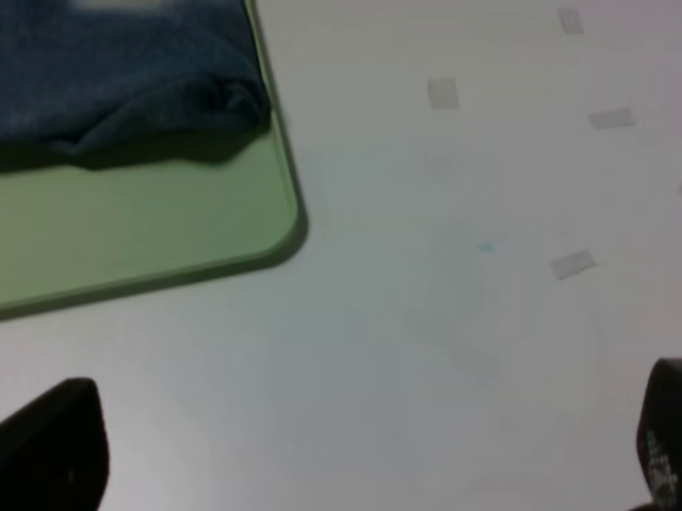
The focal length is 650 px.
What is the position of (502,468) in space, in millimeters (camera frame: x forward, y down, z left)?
(338, 112, -84)

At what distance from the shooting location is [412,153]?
447 millimetres

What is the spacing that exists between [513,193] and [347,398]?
0.582 ft

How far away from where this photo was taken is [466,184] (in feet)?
1.42

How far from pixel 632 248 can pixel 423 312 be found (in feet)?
0.46

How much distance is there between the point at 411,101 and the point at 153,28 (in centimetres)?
18.5

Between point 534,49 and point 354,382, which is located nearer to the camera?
point 354,382

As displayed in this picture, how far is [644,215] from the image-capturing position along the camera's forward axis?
1.374 feet

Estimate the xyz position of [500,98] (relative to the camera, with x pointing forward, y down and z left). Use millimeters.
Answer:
(472, -111, -116)

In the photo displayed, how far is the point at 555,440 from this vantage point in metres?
0.35

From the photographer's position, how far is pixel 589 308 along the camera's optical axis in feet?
1.26

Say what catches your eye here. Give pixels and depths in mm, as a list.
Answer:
- tray (150,228): 414 mm

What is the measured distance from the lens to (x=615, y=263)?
401mm

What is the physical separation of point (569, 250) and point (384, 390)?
149 mm

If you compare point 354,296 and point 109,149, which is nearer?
point 354,296

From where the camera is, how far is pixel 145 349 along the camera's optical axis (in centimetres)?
37.4

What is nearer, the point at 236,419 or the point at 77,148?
the point at 236,419

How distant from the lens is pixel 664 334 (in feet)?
1.24
